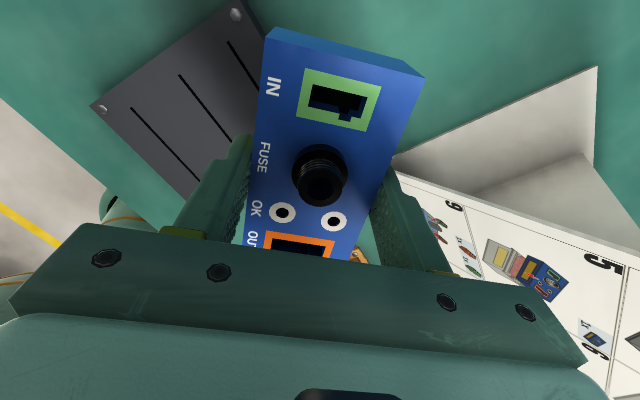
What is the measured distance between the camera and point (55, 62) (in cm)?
22.6

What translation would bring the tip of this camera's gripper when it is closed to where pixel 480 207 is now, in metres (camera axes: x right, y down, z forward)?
(0.111, 0.023, 0.042)

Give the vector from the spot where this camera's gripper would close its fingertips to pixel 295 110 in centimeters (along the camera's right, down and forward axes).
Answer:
(-0.6, -1.6, -4.0)

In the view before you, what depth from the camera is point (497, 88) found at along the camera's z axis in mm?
246

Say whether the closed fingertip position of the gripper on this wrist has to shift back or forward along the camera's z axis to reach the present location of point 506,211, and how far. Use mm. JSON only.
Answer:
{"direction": "forward", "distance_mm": 25}

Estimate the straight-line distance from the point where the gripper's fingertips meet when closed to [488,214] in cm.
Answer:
12.5

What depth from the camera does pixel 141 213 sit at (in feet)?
1.030

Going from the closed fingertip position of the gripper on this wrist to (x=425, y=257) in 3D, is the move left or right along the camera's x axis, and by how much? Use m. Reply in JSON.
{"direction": "right", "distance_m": 0.038}

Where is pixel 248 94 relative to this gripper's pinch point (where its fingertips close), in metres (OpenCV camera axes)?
(-0.052, -0.063, 0.071)

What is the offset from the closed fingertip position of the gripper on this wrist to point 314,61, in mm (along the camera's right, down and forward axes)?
(1, -30, -50)

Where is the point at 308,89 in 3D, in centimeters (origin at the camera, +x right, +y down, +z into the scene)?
(-0.4, -4.1, 10.7)

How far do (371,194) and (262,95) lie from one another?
6.5 cm

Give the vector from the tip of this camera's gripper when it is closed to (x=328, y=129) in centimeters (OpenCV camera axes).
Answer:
(0.7, -1.0, -3.5)

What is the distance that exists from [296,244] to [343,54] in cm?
10.0

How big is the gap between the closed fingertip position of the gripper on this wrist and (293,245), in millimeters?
47

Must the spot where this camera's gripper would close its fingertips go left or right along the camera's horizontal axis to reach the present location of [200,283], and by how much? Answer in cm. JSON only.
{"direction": "left", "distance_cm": 2.0}

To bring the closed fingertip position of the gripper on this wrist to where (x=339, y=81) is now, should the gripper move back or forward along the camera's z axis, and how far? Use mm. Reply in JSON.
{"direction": "back", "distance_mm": 46}

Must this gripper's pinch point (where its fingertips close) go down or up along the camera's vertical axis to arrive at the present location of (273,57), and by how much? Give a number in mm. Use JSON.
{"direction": "up", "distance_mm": 31}

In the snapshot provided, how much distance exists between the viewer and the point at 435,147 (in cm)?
27.4

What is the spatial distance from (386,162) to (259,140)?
55 millimetres
